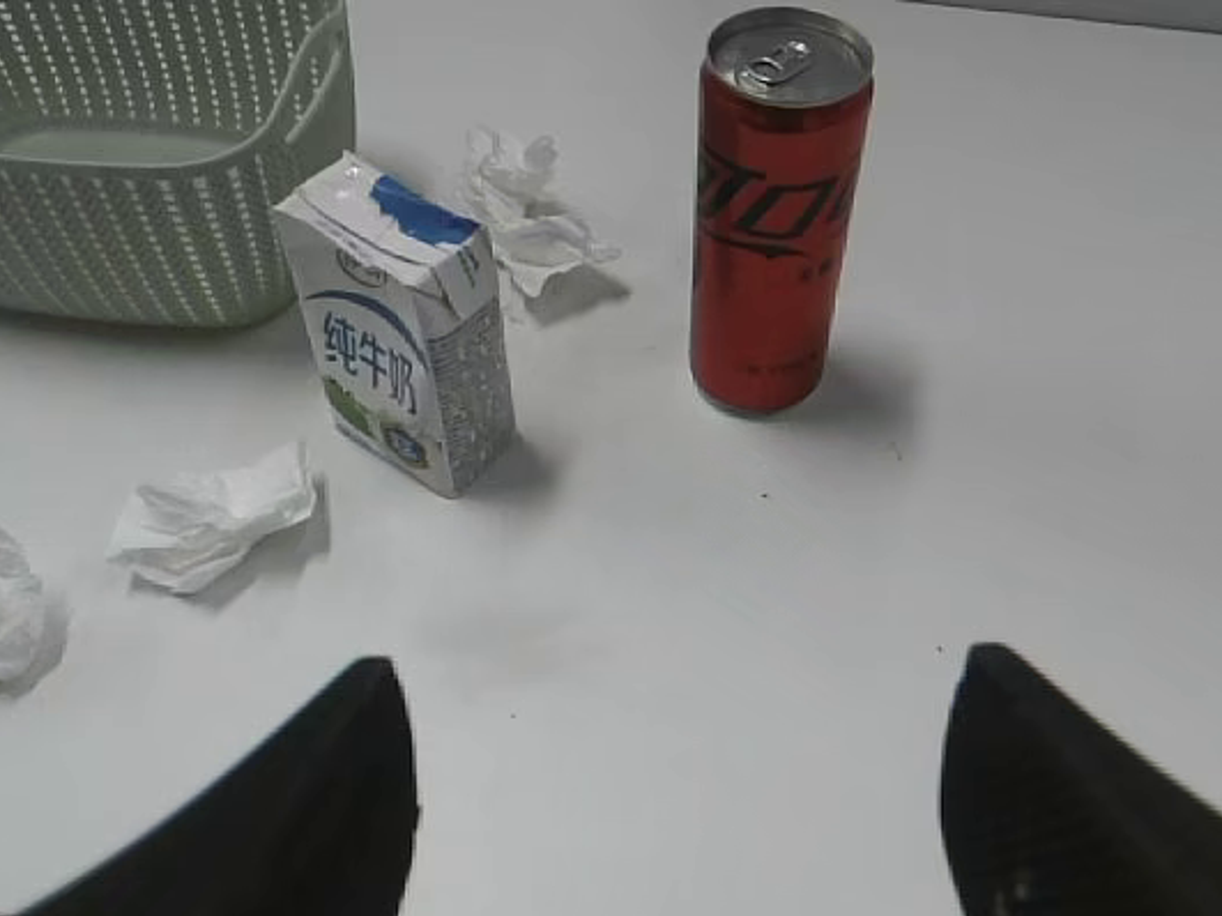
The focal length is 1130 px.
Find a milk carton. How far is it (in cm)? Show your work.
Position in the image: (399, 323)
Edge pixels: (363, 163), (457, 492)
Apparent size = sqrt((457 - 363)^2 + (492 - 163)^2) = 342 px
Physical size ≈ 12.1 cm
Depth = focal length * physical size / apparent size = 1130 * 12.1 / 342 = 40.0 cm
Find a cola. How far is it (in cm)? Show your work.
Position in the image: (783, 212)
Edge pixels: (696, 208), (850, 215)
Apparent size = sqrt((850 - 696)^2 + (215 - 208)^2) = 154 px
Physical size ≈ 5.4 cm
Depth = focal length * physical size / apparent size = 1130 * 5.4 / 154 = 39.6 cm
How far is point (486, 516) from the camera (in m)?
0.431
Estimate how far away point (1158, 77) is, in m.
0.621
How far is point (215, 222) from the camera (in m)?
0.427
